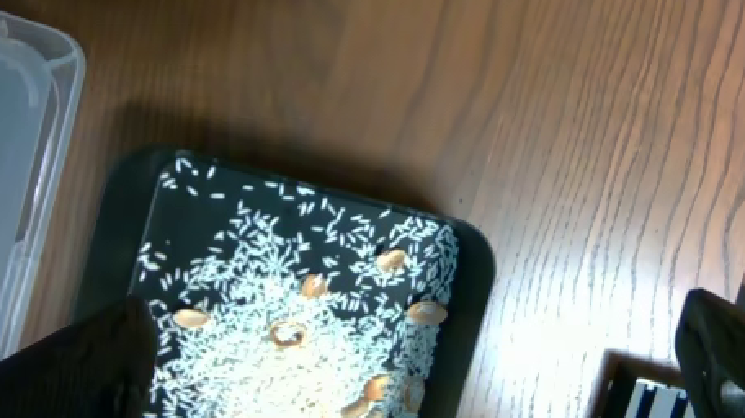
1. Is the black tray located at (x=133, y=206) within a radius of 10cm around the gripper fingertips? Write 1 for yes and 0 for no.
0
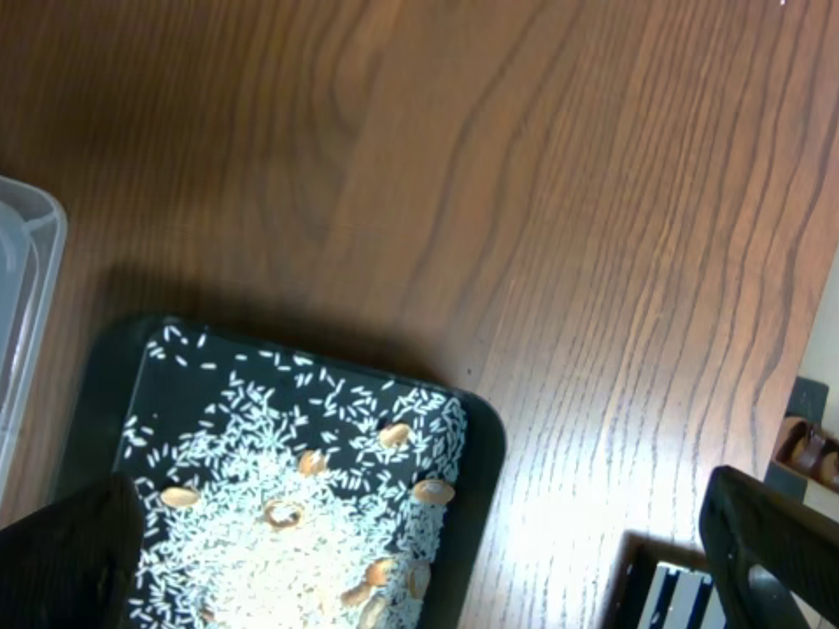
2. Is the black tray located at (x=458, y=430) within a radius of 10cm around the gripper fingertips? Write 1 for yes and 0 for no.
0
